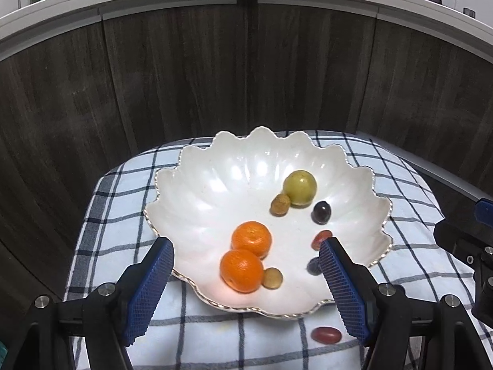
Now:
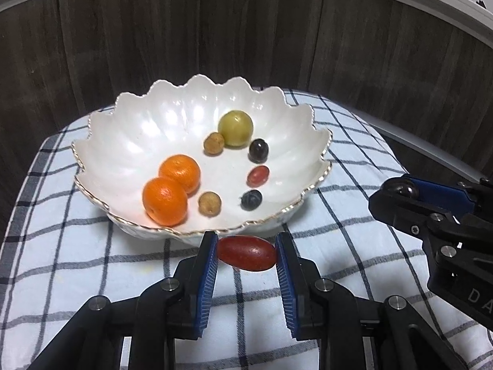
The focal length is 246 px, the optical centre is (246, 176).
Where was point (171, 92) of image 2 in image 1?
[235, 146]
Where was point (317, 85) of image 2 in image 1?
[366, 124]
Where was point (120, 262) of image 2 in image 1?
[196, 322]
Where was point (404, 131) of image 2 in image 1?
[448, 173]
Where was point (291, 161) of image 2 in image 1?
[352, 224]
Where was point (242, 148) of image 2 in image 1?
[305, 207]
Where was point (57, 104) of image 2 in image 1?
[107, 138]
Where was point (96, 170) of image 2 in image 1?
[168, 232]
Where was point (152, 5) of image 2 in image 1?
[201, 36]
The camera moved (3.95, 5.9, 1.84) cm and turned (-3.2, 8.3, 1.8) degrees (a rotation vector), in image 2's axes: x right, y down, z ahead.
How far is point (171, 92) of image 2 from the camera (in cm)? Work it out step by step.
Same point in image 1: (235, 146)
Lens distortion: too large to triangulate
Estimated depth ≈ 33.9 cm
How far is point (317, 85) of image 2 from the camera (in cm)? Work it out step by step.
Same point in image 1: (366, 124)
Lens distortion: too large to triangulate
Estimated depth ≈ 59.2 cm
